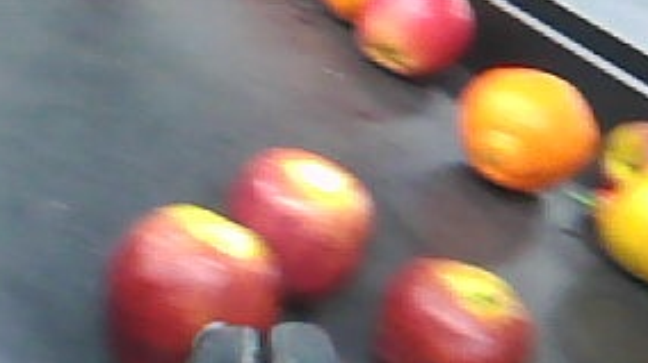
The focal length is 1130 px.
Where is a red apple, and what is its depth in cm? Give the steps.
Location: (188, 268)
Opposite edges: (111, 331), (260, 239)
Apparent span = sqrt((260 - 111)**2 + (331 - 239)**2) = 175 px
Actual span ~ 7.8 cm
Depth = focal length * actual span / apparent span = 1130 * 7.8 / 175 = 50.4 cm
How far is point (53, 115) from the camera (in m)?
0.731
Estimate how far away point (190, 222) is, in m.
0.510
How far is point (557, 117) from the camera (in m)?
0.822
